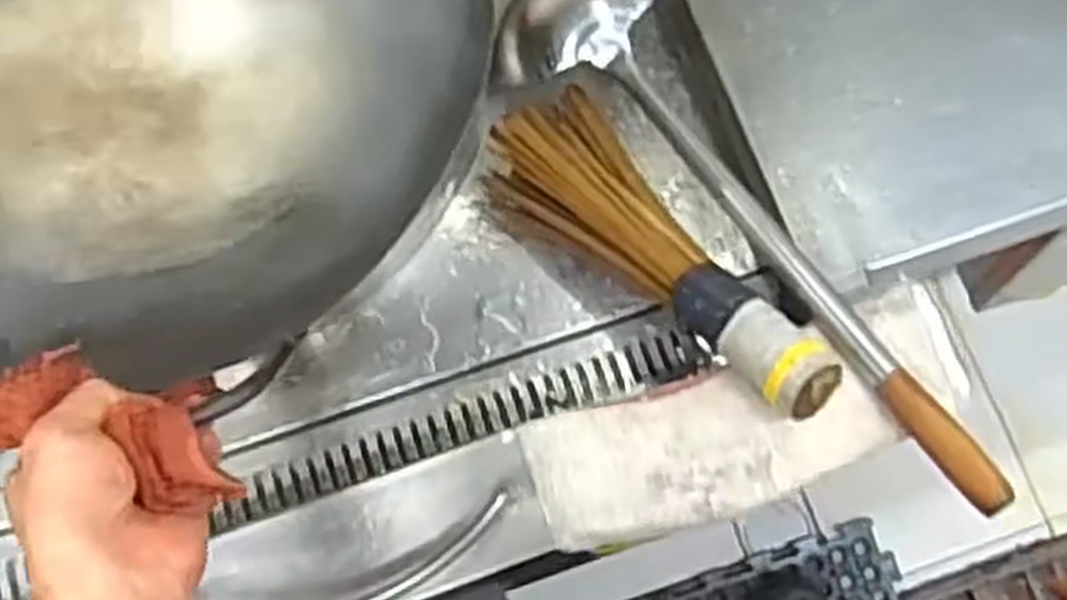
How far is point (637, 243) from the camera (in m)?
0.732
